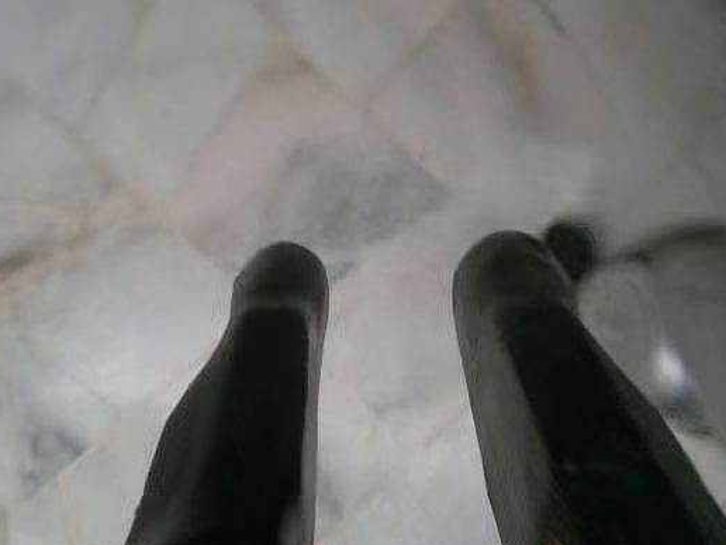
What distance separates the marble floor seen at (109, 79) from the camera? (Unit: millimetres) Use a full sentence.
The z-distance from the camera to the marble floor seen at (109, 79) is 607 millimetres.
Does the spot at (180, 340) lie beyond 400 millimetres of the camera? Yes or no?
yes
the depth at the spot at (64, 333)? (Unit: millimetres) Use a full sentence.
The camera sees the spot at (64, 333) at a depth of 651 millimetres.
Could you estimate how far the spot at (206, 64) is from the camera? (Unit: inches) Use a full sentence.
From the viewpoint of this photo, the spot at (206, 64) is 23.2 inches away.
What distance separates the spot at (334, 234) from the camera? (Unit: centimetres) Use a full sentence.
Relative to the camera, the spot at (334, 234) sits at a depth of 59.9 centimetres.
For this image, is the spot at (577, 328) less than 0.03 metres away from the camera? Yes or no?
no
